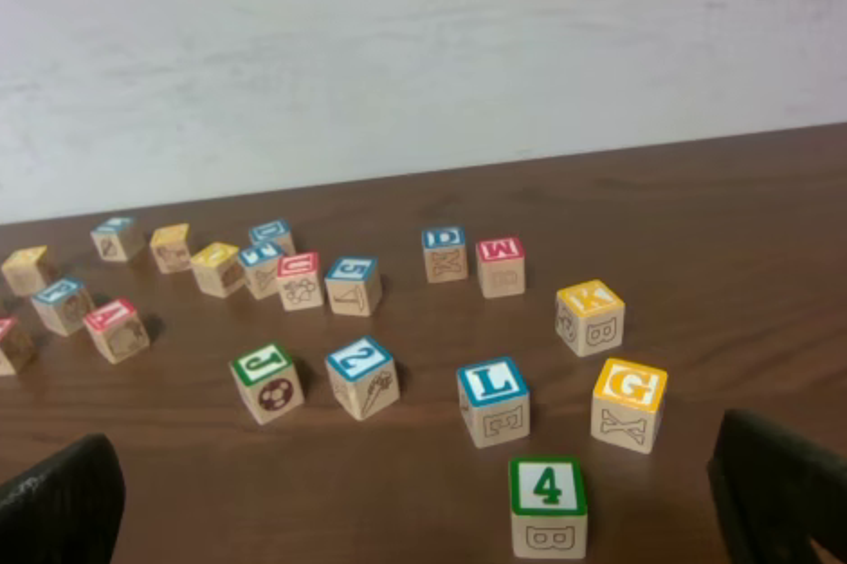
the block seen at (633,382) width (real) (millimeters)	31
